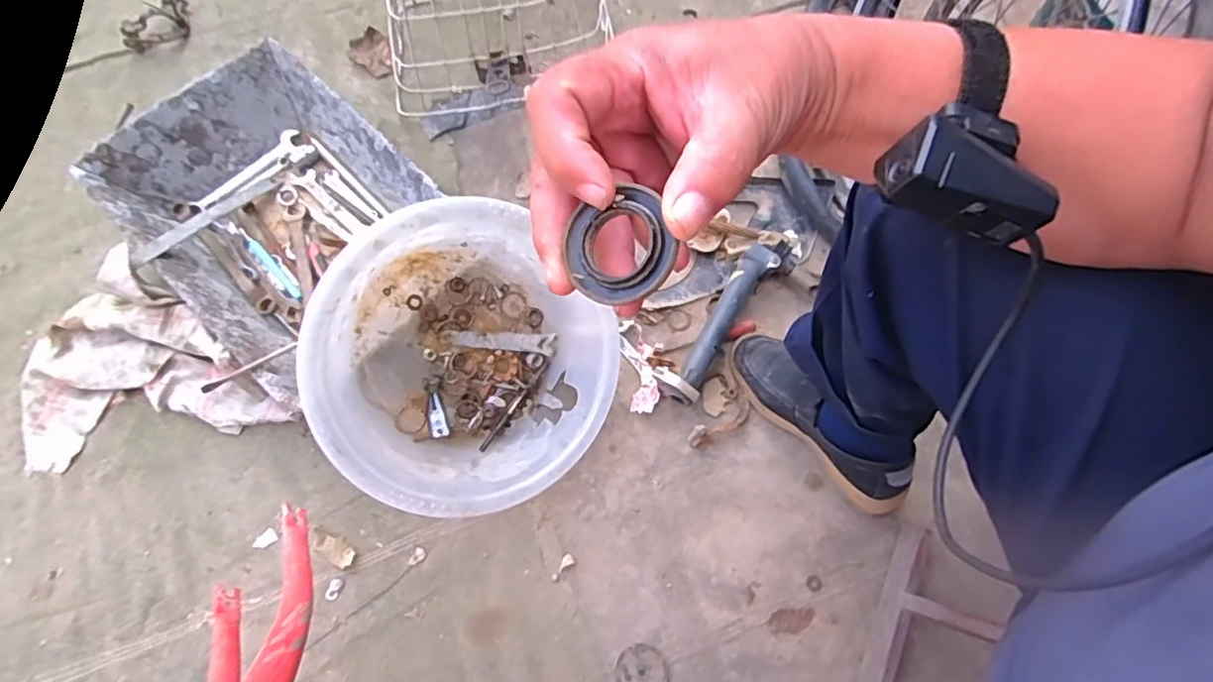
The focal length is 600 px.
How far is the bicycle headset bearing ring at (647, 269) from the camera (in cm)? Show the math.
Opposite edges: (621, 183), (621, 305)
Real span ≈ 4.5 cm
Apparent span = 305 − 183 = 122 px
Distance from the camera = focal length × real span ÷ apparent span = 600 × 4.5 ÷ 122 = 22.1 cm
